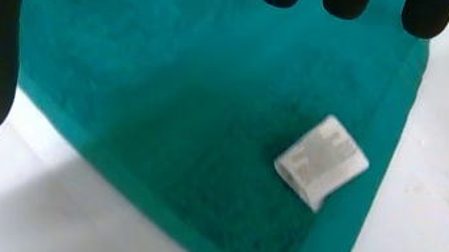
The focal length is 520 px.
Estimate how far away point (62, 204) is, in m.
0.16
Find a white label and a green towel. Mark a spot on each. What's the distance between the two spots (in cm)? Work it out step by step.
White label: pixel (320, 162), depth ≈ 21.1 cm
Green towel: pixel (185, 66), depth ≈ 22.3 cm
Difference across the image ≈ 6.9 cm
Depth difference = 22.3 - 21.1 = 1.2 cm
Total distance = sqrt(difference across the image^2 + depth difference^2) = sqrt(6.9^2 + 1.2^2) = 7.0 cm
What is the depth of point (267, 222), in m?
0.19
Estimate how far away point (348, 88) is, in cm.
26.5
